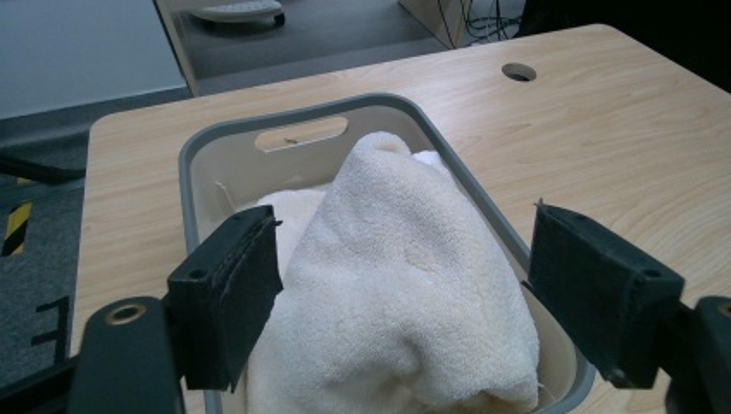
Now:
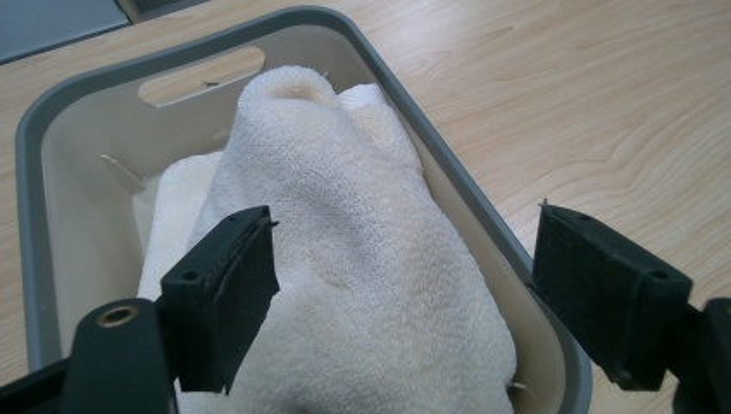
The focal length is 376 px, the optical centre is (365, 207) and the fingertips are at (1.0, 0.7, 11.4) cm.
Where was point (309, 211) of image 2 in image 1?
[405, 222]
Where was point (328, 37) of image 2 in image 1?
[397, 115]
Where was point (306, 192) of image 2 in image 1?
[405, 210]
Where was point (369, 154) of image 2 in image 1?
[450, 189]
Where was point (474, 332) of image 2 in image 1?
[515, 314]
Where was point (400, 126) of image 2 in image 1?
[454, 182]
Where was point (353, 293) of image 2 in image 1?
[438, 274]
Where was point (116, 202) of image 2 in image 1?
[217, 218]
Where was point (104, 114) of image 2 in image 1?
[228, 152]
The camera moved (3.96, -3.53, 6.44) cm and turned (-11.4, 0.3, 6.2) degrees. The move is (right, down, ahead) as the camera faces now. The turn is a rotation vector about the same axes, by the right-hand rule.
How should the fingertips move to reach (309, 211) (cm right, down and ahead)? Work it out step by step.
In image 1: (405, 222)
Lens distortion: small
Corrected for the turn = (405, 222) rotated by (11.4, -0.3, -6.2) degrees = (401, 142)
Parallax in x = 401 - 309 = 92 px
Pixels from centre = 401 - 365 = 36 px
Depth = (focal length * move right - pixels from centre * move ahead) / parallax = (376 * 3.96 - 36 * 6.44) / 92 = (1488.96 - 231.84) / 92 = 1257.12 / 92 = 13.7 cm
Right of the camera = (x - centre x) * depth / focal length = (309 - 365) * 13.7 / 376 = -2.0 cm
Down from the camera = (y - centre y) * depth / focal length = (211 - 207) * 13.7 / 376 = 0.1 cm
Offset = (right, down, depth) - fingertips = (-2.0, 0.1, 13.7) - (1.0, 0.7, 11.4) = (-3.0, -0.6, 2.3) cm
Between the fingers? no
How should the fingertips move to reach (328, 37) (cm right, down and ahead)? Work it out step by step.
In image 1: (397, 115)
Lens distortion: small
Corrected for the turn = (397, 115) rotated by (11.4, -0.3, -6.2) degrees = (382, 28)
Parallax in x = 382 - 328 = 54 px
Pixels from centre = 382 - 365 = 17 px
Depth = (focal length * move right - pixels from centre * move ahead) / parallax = (376 * 3.96 - 17 * 6.44) / 54 = (1488.96 - 109.48) / 54 = 1379.48 / 54 = 25.5 cm
Right of the camera = (x - centre x) * depth / focal length = (328 - 365) * 25.5 / 376 = -2.5 cm
Down from the camera = (y - centre y) * depth / focal length = (37 - 207) * 25.5 / 376 = -11.5 cm
Offset = (right, down, depth) - fingertips = (-2.5, -11.5, 25.5) - (1.0, 0.7, 11.4) = (-3.5, -12.2, 14.1) cm
Between the fingers? no
